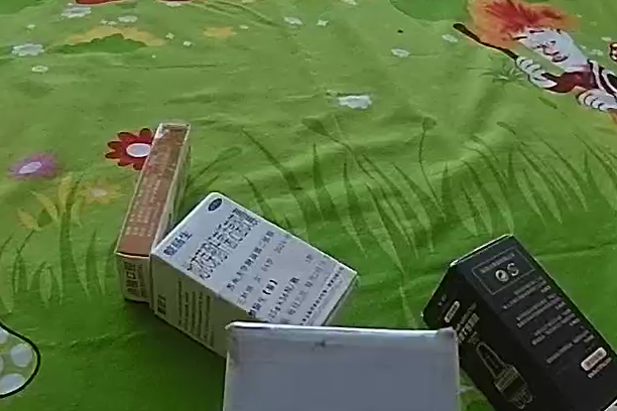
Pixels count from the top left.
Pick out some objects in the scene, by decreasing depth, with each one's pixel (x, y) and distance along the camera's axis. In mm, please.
1. beige box: [150, 214], 240 mm
2. beige box: [224, 263], 222 mm

